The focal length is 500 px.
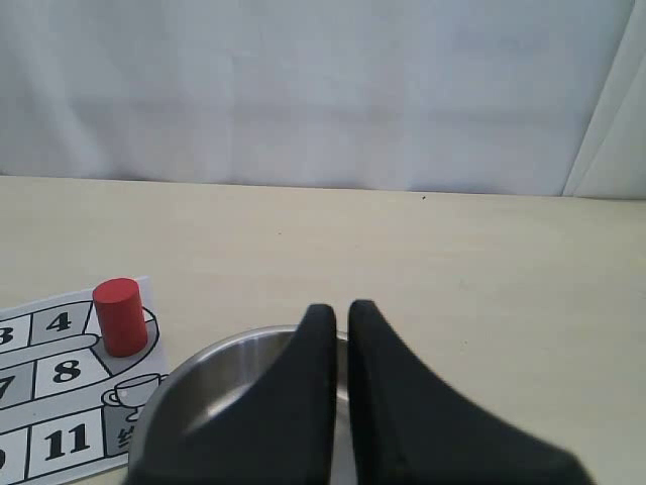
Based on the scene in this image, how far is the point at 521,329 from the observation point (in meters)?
0.45

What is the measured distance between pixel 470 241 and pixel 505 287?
92mm

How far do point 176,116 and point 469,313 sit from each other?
1.504 ft

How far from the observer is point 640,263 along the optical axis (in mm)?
557

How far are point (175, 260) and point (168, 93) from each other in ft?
0.82

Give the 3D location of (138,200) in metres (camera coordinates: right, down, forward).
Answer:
(-0.245, -0.030, 0.668)

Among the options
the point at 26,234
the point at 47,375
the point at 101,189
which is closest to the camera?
the point at 47,375

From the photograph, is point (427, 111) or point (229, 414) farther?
point (427, 111)

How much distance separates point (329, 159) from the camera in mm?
699

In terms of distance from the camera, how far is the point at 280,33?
0.61 meters

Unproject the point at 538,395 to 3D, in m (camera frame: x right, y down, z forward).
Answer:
(0.164, 0.131, 0.381)

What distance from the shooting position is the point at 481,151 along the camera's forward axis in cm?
68.4

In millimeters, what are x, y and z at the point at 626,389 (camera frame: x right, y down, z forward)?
(236, 129, 390)

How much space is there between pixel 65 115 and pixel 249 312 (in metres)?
0.43

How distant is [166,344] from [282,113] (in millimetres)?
358

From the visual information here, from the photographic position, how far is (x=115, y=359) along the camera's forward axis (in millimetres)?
408

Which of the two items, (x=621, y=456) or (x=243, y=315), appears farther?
(x=243, y=315)

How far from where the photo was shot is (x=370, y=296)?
19.20 inches

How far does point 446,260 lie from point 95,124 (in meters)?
0.50

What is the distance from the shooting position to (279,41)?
2.034 ft

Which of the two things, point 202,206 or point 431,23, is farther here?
point 202,206

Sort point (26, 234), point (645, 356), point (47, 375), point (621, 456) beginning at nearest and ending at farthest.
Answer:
point (621, 456) < point (47, 375) < point (645, 356) < point (26, 234)

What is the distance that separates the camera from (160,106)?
67.2 cm
